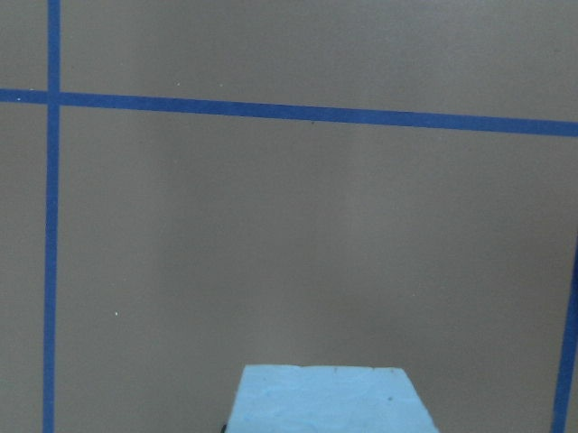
Find the distance between point (8, 296) and the camera. In centimetres, please. Just the number.
33.8
Looking at this photo, is point (103, 380) or point (378, 416) farther from where the picture was taken?
point (103, 380)
From the camera, how far is point (522, 390) (centimetres)? Just the number.
30.2
how about point (208, 149), is it farther than 48 centimeters from the camera
no
Find the depth of point (233, 13). In centimetres, please. Just the number.
29.8
At what distance from the camera does point (125, 61) appear (centimetres)? Just the number.
31.0
How far is point (208, 149) from point (522, 390) (centimetres)? Just the number.
29.0
